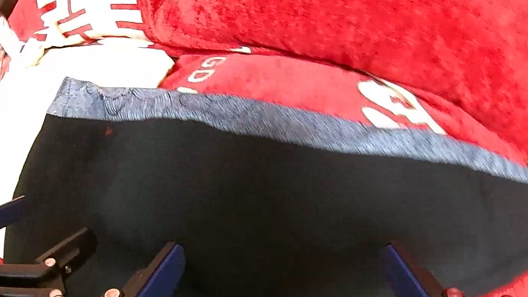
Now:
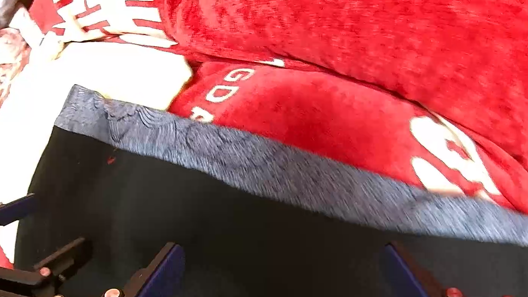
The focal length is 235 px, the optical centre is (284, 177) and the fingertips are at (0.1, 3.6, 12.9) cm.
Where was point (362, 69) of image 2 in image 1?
[314, 46]
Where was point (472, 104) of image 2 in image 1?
[405, 60]
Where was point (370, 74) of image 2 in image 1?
[321, 49]
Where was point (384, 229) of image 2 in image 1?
[346, 151]
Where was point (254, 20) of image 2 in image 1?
[227, 15]
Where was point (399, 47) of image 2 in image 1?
[341, 24]
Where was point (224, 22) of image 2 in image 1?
[201, 19]
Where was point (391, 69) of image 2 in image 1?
[337, 42]
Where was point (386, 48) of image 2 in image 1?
[331, 26]
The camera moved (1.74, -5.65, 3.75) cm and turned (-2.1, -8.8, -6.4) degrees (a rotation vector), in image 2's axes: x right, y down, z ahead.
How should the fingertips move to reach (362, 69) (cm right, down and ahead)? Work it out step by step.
Match in image 1: (314, 46)
Lens distortion: too large to triangulate
Depth ≈ 19.4 cm
Right of the camera ≈ 7.3 cm
Down from the camera ≈ -10.0 cm
Offset = (right, down, depth) − fingertips = (7.3, -10.0, 19.4) − (0.1, 3.6, 12.9) = (7.2, -13.6, 6.5) cm
Would the fingertips close on that exact spot? no
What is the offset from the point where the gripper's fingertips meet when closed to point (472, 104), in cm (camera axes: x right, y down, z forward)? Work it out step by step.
Match in image 1: (405, 60)
Lens distortion: too large to triangulate
Depth ≈ 15.0 cm
Right of the camera ≈ 16.8 cm
Down from the camera ≈ -6.5 cm
Offset = (right, down, depth) − fingertips = (16.8, -6.5, 15.0) − (0.1, 3.6, 12.9) = (16.7, -10.1, 2.1) cm
Would the fingertips close on that exact spot? no
